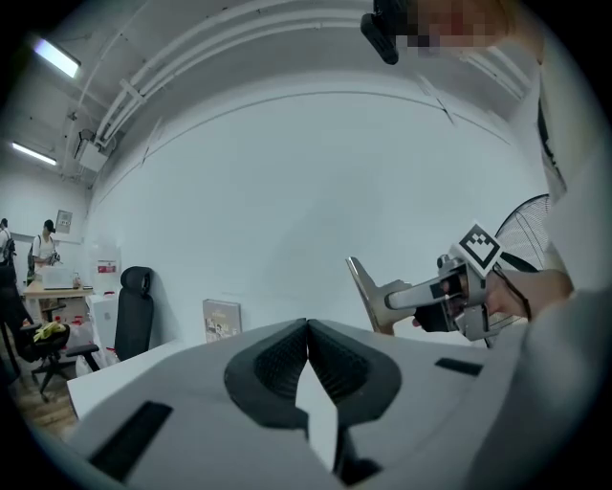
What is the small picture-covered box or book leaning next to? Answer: The white wall.
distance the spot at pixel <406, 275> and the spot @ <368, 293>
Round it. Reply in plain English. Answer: The vector from the spot at pixel <406, 275> to the spot @ <368, 293> has a length of 39 centimeters.
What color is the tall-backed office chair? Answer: The office chair is black.
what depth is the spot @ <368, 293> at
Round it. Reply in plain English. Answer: The spot @ <368, 293> sits 21 centimeters from the camera.
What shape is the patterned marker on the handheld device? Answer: A square, tilted like a diamond.
